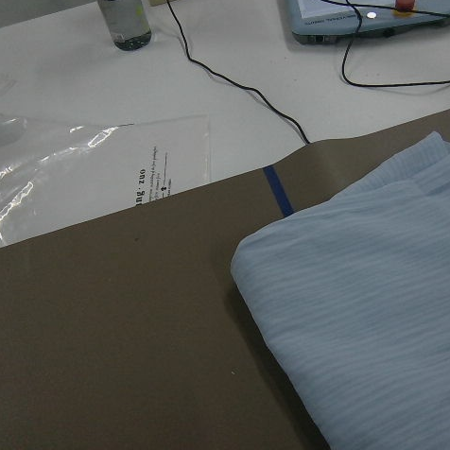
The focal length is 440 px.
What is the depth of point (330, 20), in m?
0.696
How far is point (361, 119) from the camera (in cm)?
59.5
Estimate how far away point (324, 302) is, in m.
0.315
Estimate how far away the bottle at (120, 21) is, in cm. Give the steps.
Actual size ≈ 6.5 cm
Edge pixels: (107, 26), (144, 13)
Apparent size = √((144 - 107)² + (26 - 13)²) = 39 px
Distance = focal length × actual size / apparent size = 440 × 6.5 / 39 = 73.3 cm
